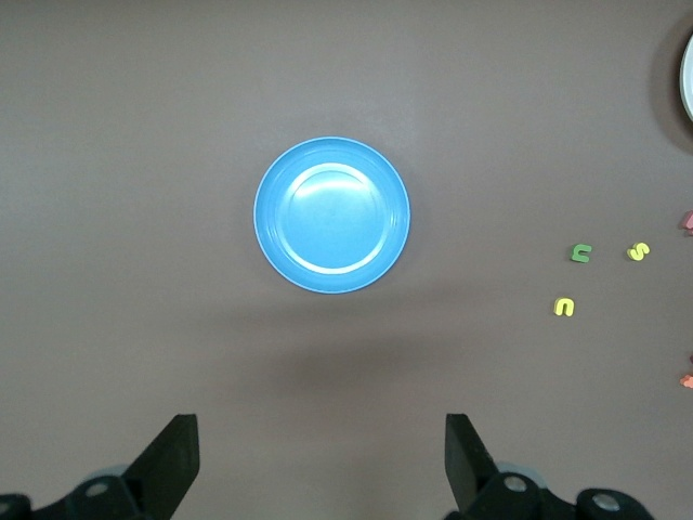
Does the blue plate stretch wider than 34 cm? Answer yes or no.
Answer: No.
